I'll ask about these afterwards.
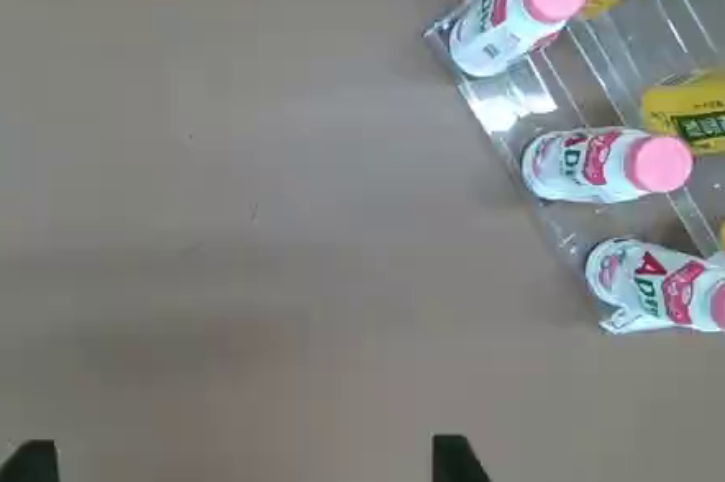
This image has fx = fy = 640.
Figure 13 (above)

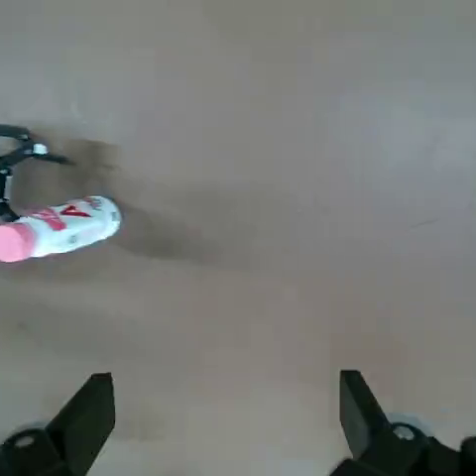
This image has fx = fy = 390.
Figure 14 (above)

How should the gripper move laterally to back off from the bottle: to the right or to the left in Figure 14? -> Right
